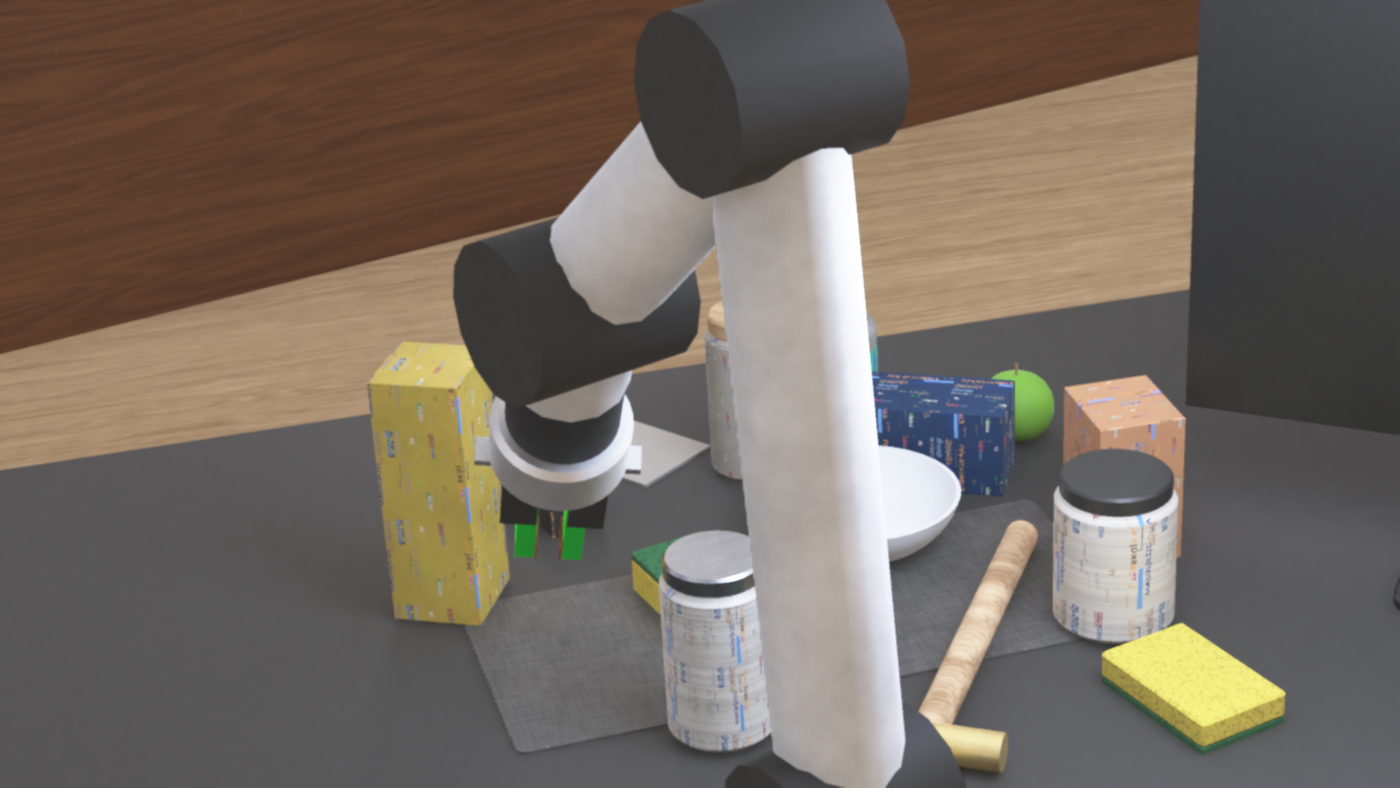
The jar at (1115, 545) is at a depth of 1.83m.
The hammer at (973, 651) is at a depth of 1.83m.
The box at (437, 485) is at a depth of 1.89m.
